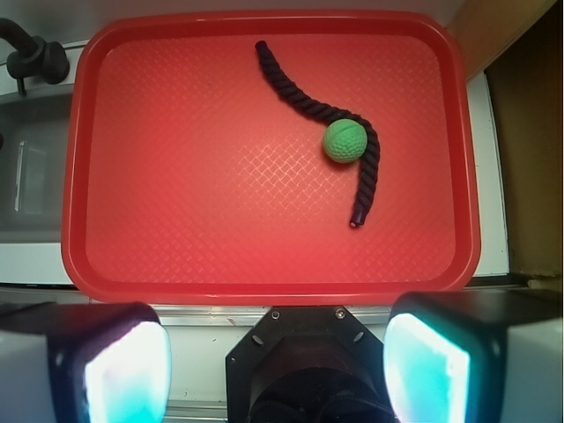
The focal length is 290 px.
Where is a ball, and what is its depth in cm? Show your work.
Position in the image: (345, 141)
Opposite edges: (323, 141), (367, 141)
Apparent span = 367 - 323 = 44 px
Actual span ~ 4.0 cm
Depth = focal length * actual span / apparent span = 290 * 4.0 / 44 = 26.4 cm
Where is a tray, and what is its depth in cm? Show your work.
Position in the image: (177, 220)
Opposite edges: (67, 158), (472, 158)
Apparent span = 472 - 67 = 405 px
Actual span ~ 41.3 cm
Depth = focal length * actual span / apparent span = 290 * 41.3 / 405 = 29.6 cm
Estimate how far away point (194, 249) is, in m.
0.291
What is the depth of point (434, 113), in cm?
29.9
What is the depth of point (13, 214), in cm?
31.6
